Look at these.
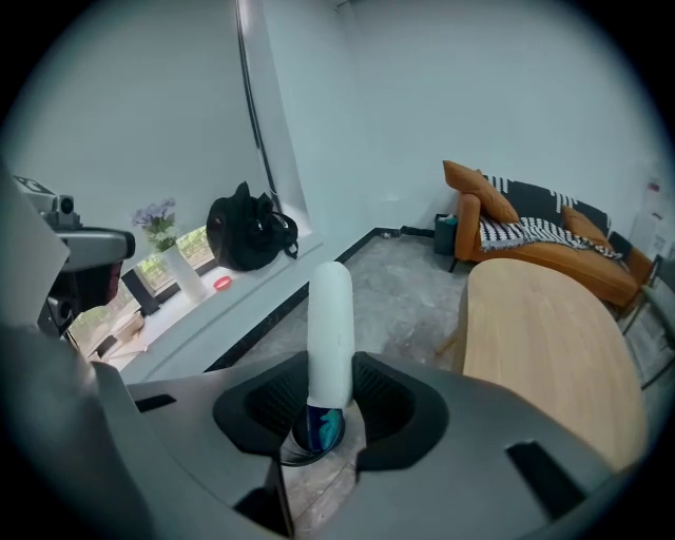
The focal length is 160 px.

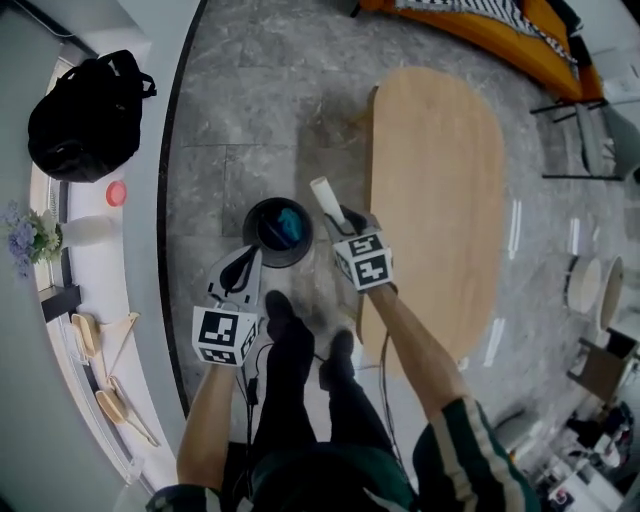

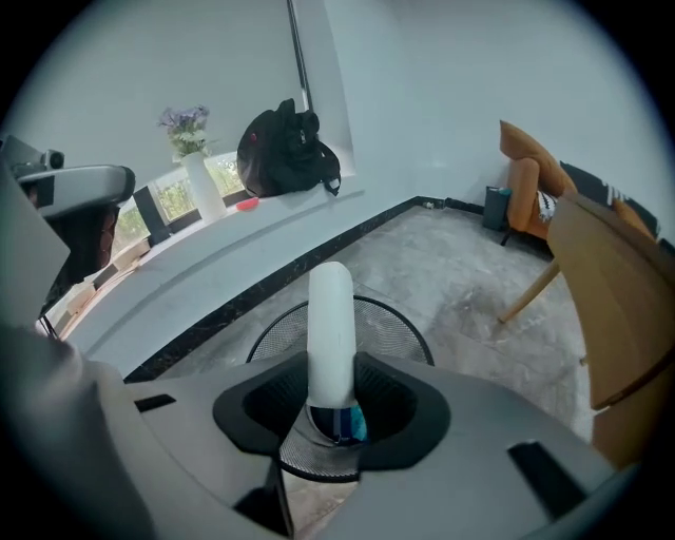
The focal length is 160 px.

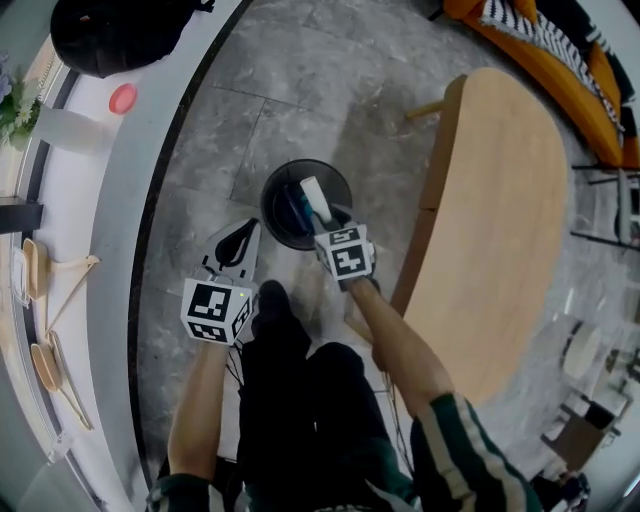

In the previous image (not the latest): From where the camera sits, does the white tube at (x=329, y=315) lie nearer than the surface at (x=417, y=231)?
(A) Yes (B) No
A

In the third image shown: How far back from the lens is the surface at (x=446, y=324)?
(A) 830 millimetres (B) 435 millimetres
B

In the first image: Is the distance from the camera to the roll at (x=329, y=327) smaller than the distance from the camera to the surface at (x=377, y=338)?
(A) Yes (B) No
A

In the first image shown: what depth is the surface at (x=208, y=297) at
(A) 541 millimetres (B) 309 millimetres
A

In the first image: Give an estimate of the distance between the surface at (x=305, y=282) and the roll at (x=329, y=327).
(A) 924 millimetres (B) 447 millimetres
A

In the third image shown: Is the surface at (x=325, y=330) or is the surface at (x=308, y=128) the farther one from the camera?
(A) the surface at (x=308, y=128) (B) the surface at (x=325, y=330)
A

